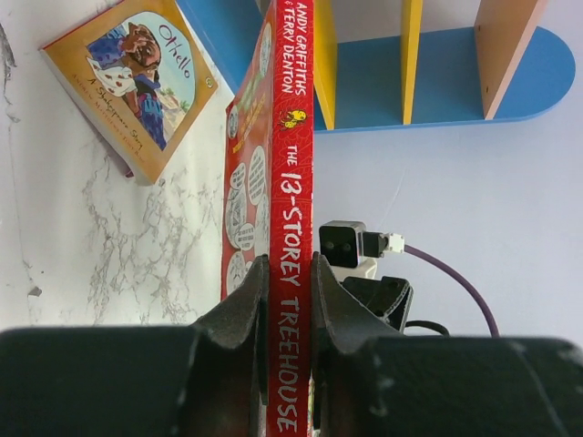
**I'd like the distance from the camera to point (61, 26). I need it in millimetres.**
Roughly 265 millimetres.

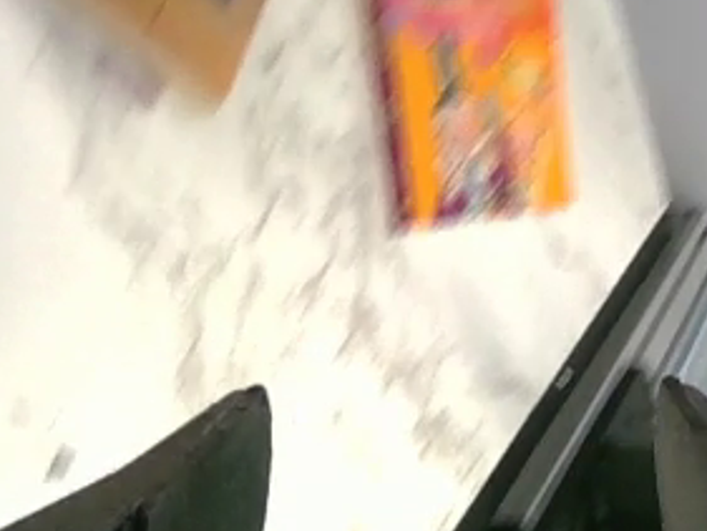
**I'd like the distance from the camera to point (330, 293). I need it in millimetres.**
Roughly 402 millimetres.

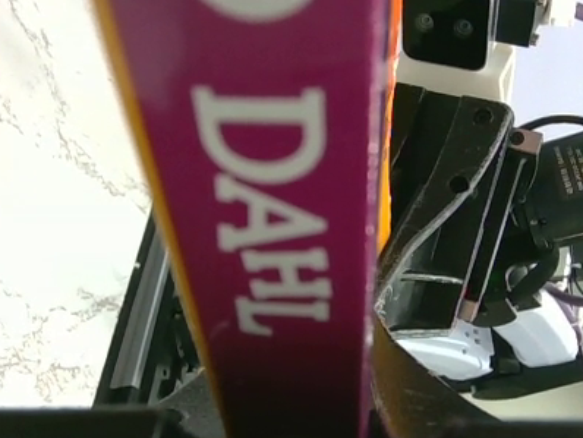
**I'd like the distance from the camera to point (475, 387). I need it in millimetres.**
Roughly 573 millimetres.

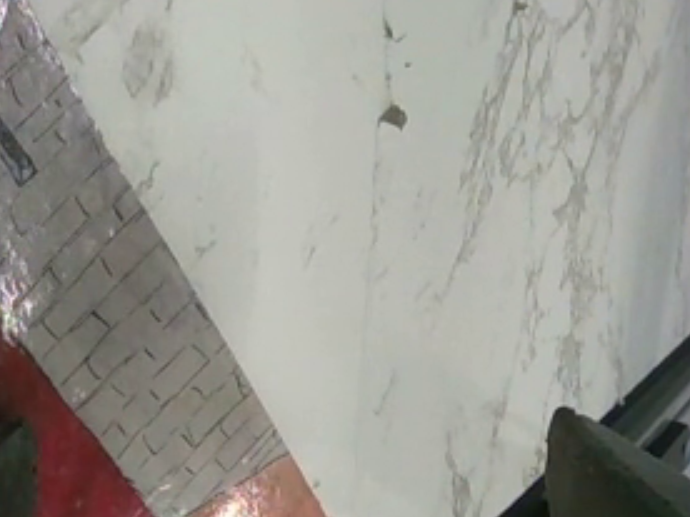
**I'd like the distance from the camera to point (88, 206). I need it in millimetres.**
Roughly 151 millimetres.

